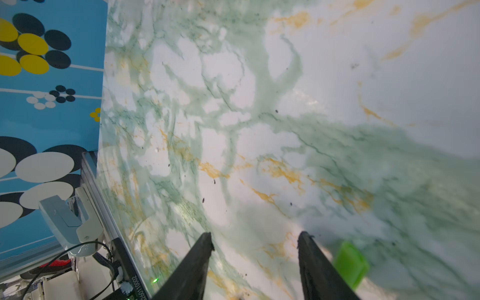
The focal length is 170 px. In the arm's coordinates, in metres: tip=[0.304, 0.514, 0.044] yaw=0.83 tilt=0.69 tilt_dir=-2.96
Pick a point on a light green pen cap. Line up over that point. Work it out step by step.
Light green pen cap: at (350, 264)
Spot straight below the gripper: (272, 221)
Offset right in the picture ≈ 0.048 m
Offset up in the picture ≈ -0.008 m
Picture right, in the arm's axes = (cos(yaw), sin(yaw)) = (cos(0.83), sin(0.83)) = (0.675, 0.738)
Picture up, in the arm's axes = (-sin(yaw), cos(yaw)) = (-0.738, 0.675)
Move = offset right × picture right + offset up × picture up = 0.048 × (0.675, 0.738) + (-0.008) × (-0.738, 0.675) = (0.038, 0.030) m
Goal = tip + move = (0.304, 0.514) + (0.038, 0.030) = (0.342, 0.544) m
Distance to move = √(0.038² + 0.030²) = 0.048 m
Lined up already (within 0.02 m)? 0.048 ≥ 0.02, so no
